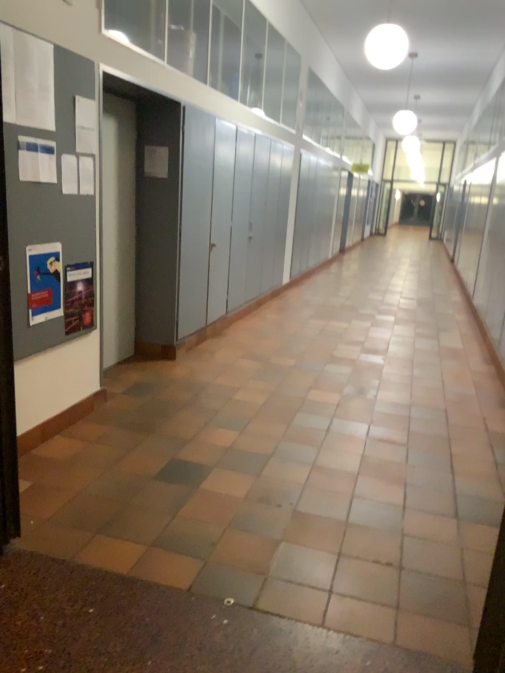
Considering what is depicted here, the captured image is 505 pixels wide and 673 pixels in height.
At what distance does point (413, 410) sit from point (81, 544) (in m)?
2.60

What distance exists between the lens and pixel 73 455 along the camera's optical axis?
10.0 ft

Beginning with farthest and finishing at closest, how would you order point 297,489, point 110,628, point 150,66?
point 150,66, point 297,489, point 110,628

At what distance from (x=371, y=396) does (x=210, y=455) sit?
160 centimetres

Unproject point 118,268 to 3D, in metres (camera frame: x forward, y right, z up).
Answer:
(4.59, -1.10, 0.50)

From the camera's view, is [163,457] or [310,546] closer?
[310,546]

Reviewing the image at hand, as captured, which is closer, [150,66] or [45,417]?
[45,417]

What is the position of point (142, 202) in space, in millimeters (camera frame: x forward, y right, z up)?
(4730, -931, 1077)

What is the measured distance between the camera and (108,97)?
4117 mm

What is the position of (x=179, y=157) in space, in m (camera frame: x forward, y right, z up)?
(4.57, -0.60, 1.41)

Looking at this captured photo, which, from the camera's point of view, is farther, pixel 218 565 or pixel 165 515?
pixel 165 515

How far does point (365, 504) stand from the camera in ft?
9.10

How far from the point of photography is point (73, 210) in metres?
3.18

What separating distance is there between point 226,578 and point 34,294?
172 centimetres

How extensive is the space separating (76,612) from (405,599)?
1.20 metres

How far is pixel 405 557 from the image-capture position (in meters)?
2.37

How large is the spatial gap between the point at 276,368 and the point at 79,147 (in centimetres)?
244

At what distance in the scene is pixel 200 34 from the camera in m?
4.80

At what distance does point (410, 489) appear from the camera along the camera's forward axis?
2.95m

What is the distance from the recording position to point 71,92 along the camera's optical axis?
306 cm

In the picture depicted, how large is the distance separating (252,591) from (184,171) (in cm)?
347

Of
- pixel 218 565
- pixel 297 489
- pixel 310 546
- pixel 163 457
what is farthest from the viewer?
pixel 163 457

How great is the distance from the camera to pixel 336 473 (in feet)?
10.1
